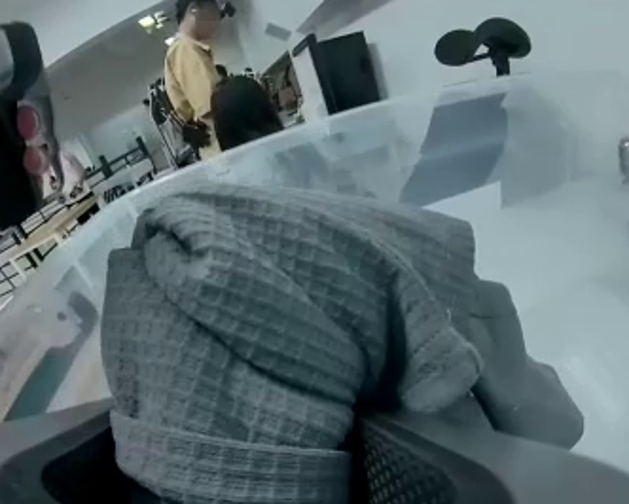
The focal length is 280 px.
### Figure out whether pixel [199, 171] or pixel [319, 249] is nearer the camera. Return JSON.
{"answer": "pixel [319, 249]"}

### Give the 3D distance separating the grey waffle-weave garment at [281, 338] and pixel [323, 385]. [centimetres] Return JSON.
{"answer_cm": 1.7}

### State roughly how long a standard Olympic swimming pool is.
An Olympic swimming pool is 50 metres long.

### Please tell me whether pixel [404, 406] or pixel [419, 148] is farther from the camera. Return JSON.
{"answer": "pixel [419, 148]"}

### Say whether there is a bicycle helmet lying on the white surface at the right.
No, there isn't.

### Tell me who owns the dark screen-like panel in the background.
I can't tell from the photo who owns it.

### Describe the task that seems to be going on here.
A gripper seems to be handling a piece of bunched-up fabric at a clear-sided container.

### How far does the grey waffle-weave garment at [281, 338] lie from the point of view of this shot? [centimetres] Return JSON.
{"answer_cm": 6.6}

